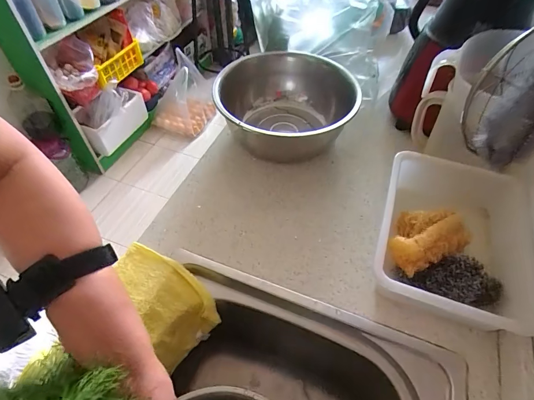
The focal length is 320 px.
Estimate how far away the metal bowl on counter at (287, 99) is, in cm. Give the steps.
Edge pixels: (212, 100), (362, 100)
True size ≈ 29.5 cm
Size in pixels = 362 − 212 = 150 px
Depth = focal length × true size / size in pixels = 320 × 29.5 / 150 = 62.9 cm
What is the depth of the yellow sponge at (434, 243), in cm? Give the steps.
Edge pixels: (388, 242), (469, 242)
True size ≈ 12.3 cm
Size in pixels = 469 − 388 = 81 px
Depth = focal length × true size / size in pixels = 320 × 12.3 / 81 = 48.6 cm
